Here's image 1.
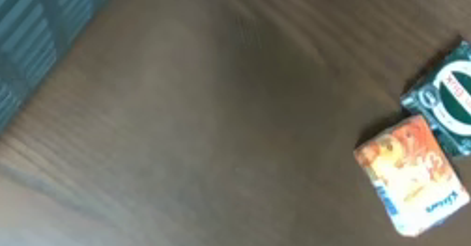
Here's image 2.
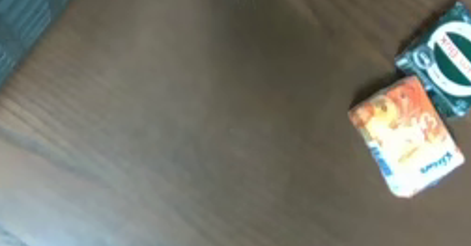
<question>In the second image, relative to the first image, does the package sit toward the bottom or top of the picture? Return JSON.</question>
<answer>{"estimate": "top"}</answer>
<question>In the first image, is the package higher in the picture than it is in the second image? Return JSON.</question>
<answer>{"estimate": "no"}</answer>
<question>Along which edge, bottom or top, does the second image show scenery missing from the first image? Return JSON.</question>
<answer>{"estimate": "bottom"}</answer>
